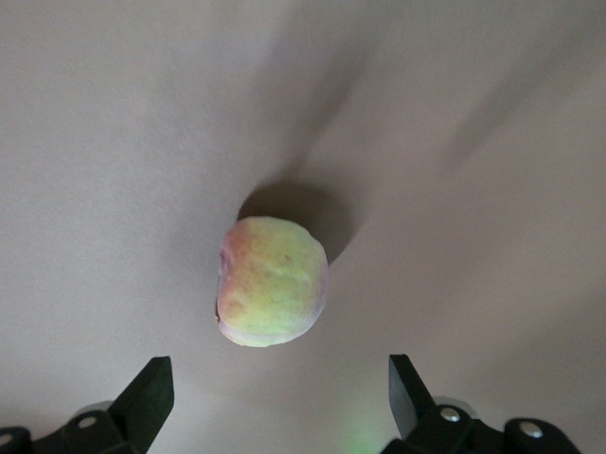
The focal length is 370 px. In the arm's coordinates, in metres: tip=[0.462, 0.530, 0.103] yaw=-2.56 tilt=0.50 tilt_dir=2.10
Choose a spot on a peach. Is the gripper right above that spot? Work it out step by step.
Peach: at (272, 281)
Where the gripper would land: (285, 300)
Gap right in the picture ≈ -0.007 m
Gap up in the picture ≈ 0.009 m
Picture right, in the arm's axes = (cos(yaw), sin(yaw)) = (cos(-2.56), sin(-2.56)) = (-0.836, -0.549)
Picture up, in the arm's axes = (-sin(yaw), cos(yaw)) = (0.549, -0.836)
Move = gap right × picture right + gap up × picture up = -0.007 × (-0.836, -0.549) + 0.009 × (0.549, -0.836) = (0.011, -0.004) m
Goal = tip + move = (0.462, 0.530) + (0.011, -0.004) = (0.473, 0.526) m
Distance to move = √(0.011² + (-0.004)²) = 0.012 m
Lined up (within 0.02 m)? 0.012 < 0.02, so yes
